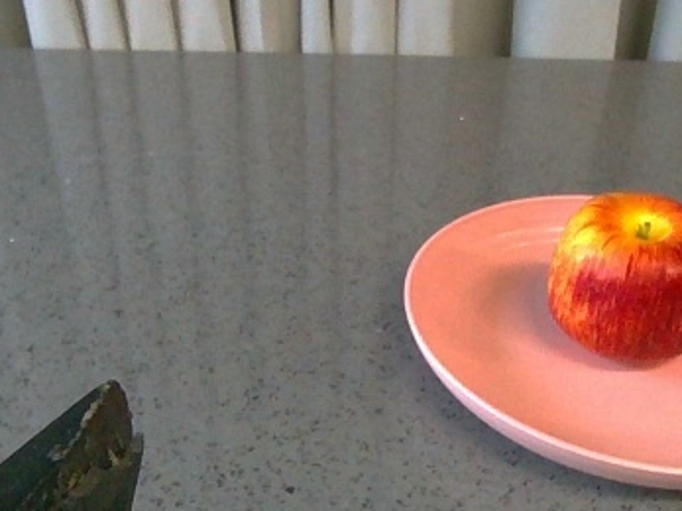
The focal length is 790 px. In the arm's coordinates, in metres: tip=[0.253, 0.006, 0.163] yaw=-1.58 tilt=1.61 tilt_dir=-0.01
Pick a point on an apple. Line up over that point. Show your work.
Apple: pixel (635, 278)
Spot straight below the gripper: below the image
Offset right in the image ≈ 0.094 m
Offset up in the image ≈ 0.178 m
Image right, in the arm's axes = (cos(yaw), sin(yaw)) = (cos(-1.58), sin(-1.58)) = (-0.009, -1.000)
Image up, in the arm's axes = (-sin(yaw), cos(yaw)) = (1.000, -0.009)
Move = offset right × image right + offset up × image up = 0.094 × (-0.009, -1.000) + 0.178 × (1.000, -0.009) = (0.177, -0.096) m
Goal = tip + move = (0.253, 0.006) + (0.177, -0.096) = (0.430, -0.090) m
Distance to move = √(0.177² + (-0.096)²) = 0.201 m
Already lined up (within 0.02 m)? 0.201 ≥ 0.02, so no
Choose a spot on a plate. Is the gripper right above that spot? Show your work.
Plate: pixel (671, 423)
Spot straight below the gripper: below the image
Offset right in the image ≈ 0.114 m
Offset up in the image ≈ 0.159 m
Image right, in the arm's axes = (cos(yaw), sin(yaw)) = (cos(-1.58), sin(-1.58)) = (-0.009, -1.000)
Image up, in the arm's axes = (-sin(yaw), cos(yaw)) = (1.000, -0.009)
Move = offset right × image right + offset up × image up = 0.114 × (-0.009, -1.000) + 0.159 × (1.000, -0.009) = (0.158, -0.115) m
Goal = tip + move = (0.253, 0.006) + (0.158, -0.115) = (0.411, -0.109) m
Distance to move = √(0.158² + (-0.115)²) = 0.195 m
Lined up (within 0.02 m)? 0.195 ≥ 0.02, so no
